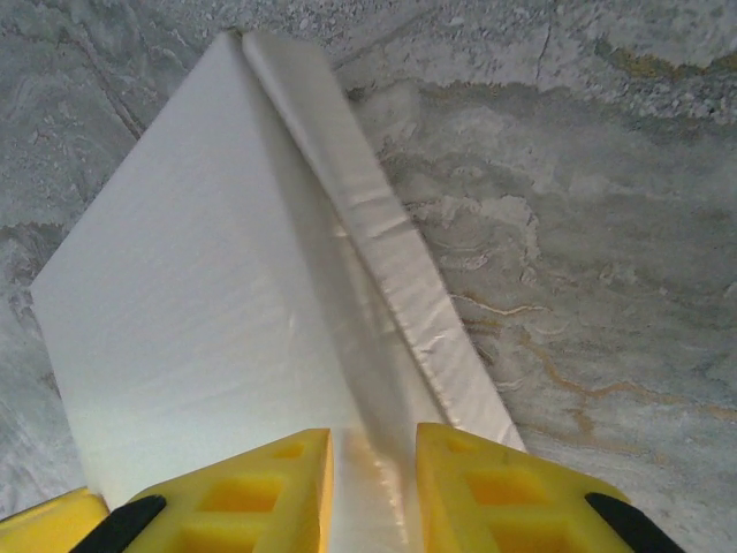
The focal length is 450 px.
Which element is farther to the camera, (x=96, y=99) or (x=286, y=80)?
(x=96, y=99)

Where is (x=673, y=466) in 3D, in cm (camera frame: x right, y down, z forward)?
(7.2, 4.5, 10.6)

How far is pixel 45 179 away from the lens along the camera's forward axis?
25.1 centimetres

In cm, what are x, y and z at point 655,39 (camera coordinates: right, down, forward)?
(5.6, -4.7, 8.7)

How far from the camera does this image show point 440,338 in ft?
0.413

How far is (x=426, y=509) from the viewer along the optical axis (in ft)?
0.262

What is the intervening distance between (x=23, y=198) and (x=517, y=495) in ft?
1.064

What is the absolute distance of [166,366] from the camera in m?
0.165

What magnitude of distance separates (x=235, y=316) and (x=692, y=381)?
0.119 m

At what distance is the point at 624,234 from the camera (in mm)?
99

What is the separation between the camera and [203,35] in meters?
0.155

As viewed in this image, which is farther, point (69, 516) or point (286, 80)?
point (69, 516)

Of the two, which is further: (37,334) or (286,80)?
(37,334)

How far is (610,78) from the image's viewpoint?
93 mm

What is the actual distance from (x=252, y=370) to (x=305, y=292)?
1.43 inches

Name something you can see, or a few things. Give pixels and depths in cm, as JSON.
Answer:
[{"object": "broad panel", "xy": [207, 300], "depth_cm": 14.4}]

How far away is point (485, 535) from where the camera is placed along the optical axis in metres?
0.055

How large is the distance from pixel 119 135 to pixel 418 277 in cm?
15.8
